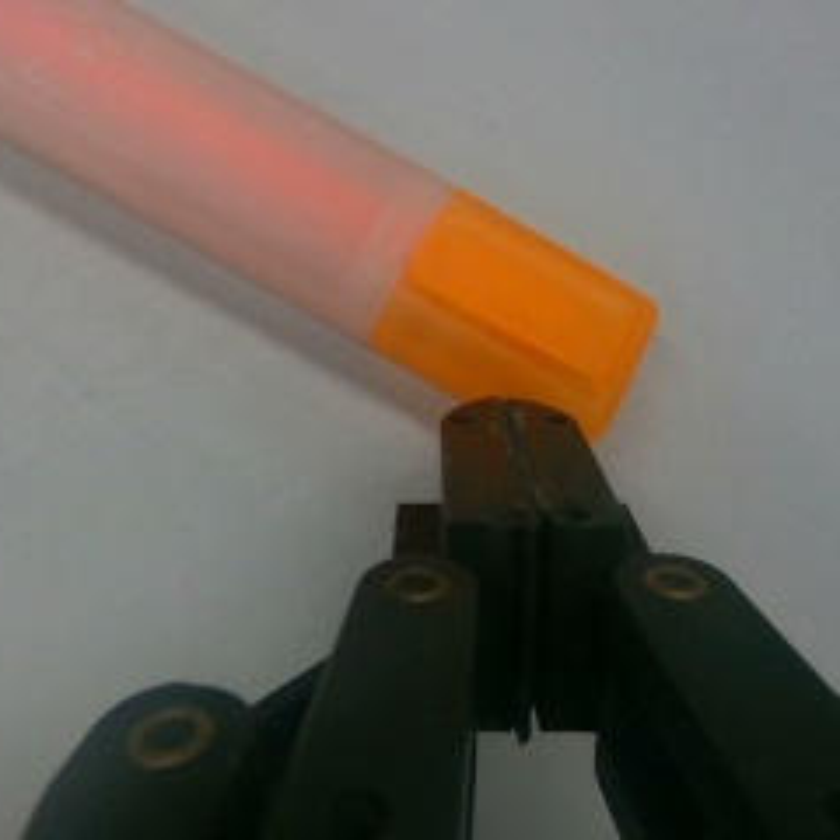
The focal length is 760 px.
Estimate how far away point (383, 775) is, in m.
0.051
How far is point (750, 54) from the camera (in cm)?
14.9
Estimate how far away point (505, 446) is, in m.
0.087
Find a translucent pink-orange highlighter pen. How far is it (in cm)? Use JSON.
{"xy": [274, 218], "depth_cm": 10.8}
